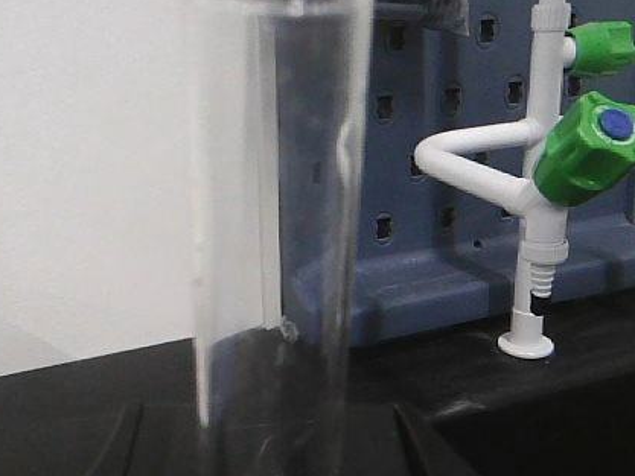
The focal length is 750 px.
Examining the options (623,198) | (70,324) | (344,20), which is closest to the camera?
(344,20)

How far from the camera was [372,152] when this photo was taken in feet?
2.244

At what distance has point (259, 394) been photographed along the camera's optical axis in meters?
0.092

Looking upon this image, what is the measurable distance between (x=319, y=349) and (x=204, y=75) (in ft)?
0.116

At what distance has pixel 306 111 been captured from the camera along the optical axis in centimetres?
8.4

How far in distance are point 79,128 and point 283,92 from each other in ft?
1.830

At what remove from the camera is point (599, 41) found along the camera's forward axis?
0.570 m

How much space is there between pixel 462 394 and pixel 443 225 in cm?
20.3

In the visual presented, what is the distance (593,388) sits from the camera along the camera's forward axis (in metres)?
0.610

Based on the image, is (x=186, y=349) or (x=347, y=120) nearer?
(x=347, y=120)

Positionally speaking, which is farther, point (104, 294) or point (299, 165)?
point (104, 294)

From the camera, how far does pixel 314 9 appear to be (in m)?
0.080

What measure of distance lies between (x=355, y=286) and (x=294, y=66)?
58.7 cm

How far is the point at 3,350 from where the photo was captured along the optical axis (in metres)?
0.625

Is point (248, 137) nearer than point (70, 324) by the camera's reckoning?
Yes

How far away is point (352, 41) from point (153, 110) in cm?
56.5

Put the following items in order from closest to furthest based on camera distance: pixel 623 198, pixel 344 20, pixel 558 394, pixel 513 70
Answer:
1. pixel 344 20
2. pixel 558 394
3. pixel 513 70
4. pixel 623 198

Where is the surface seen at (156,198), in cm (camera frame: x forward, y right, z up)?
(64.4, -13.8, 3.4)

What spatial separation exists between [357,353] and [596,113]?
0.324 meters

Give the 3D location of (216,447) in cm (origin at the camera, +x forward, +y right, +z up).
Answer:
(9.3, -1.2, -2.6)

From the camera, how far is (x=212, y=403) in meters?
0.093

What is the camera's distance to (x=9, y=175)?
0.592 meters

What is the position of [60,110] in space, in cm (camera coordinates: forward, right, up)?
(59.5, -20.4, 10.2)
